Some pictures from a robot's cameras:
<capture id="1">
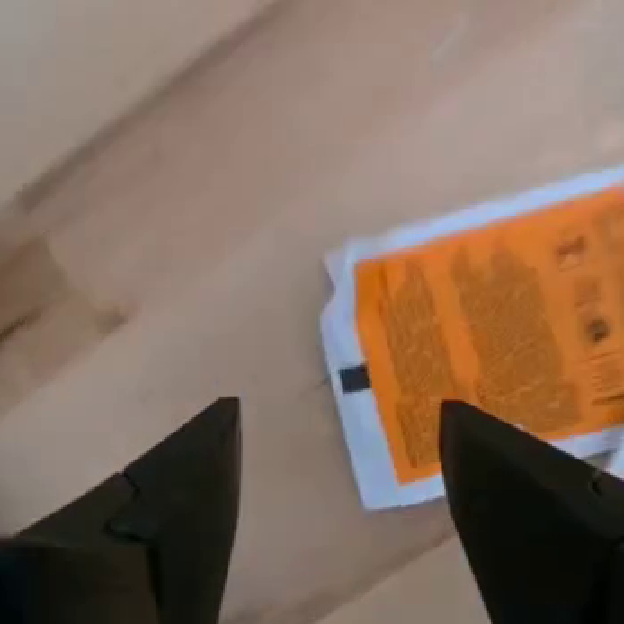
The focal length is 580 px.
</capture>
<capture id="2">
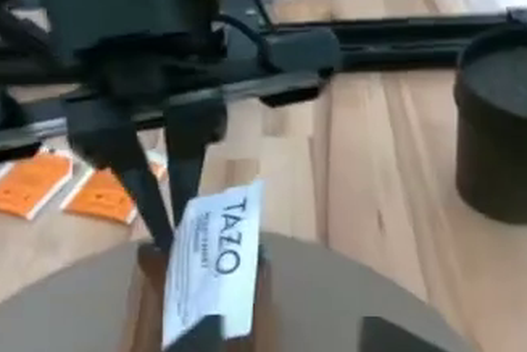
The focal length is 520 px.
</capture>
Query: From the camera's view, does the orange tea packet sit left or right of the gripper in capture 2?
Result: left
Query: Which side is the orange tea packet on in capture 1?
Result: right
